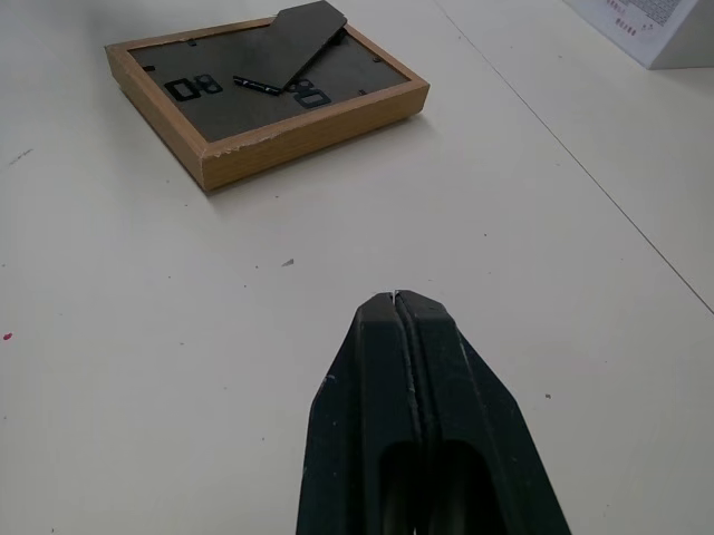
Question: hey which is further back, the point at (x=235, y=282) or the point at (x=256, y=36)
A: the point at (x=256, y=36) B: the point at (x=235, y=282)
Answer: A

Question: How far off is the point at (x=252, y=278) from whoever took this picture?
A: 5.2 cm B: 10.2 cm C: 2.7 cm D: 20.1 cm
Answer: D

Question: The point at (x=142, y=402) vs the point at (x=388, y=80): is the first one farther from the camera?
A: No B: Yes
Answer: A

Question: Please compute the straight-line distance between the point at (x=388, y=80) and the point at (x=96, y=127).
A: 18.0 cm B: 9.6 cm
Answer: A

